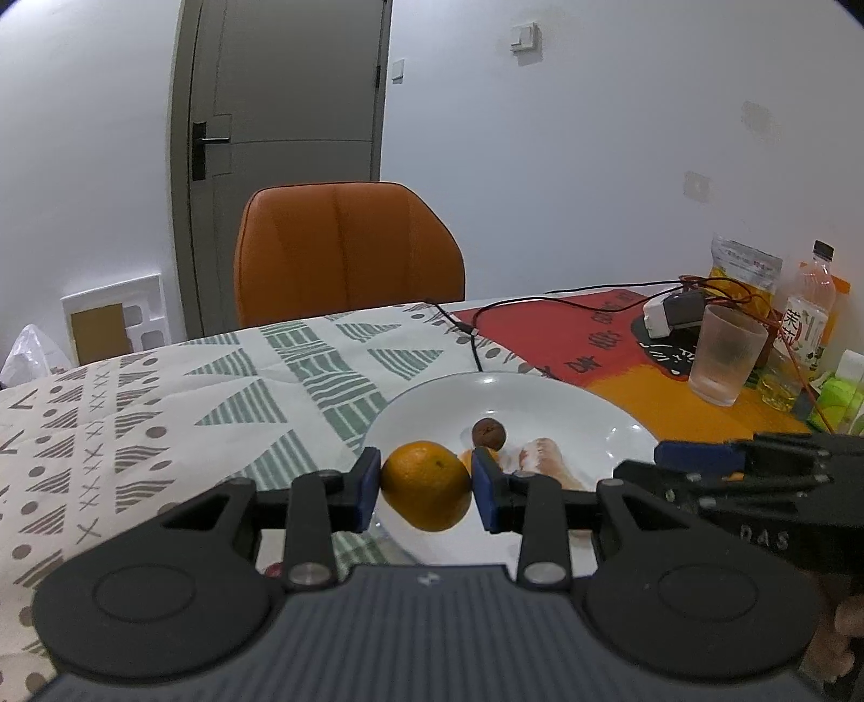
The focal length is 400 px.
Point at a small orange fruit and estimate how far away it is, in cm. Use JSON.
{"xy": [424, 478], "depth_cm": 13.1}
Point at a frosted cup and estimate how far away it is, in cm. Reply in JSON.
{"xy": [730, 344], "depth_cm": 34.0}
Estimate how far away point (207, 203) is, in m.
1.28
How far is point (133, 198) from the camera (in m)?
1.10
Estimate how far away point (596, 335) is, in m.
0.53
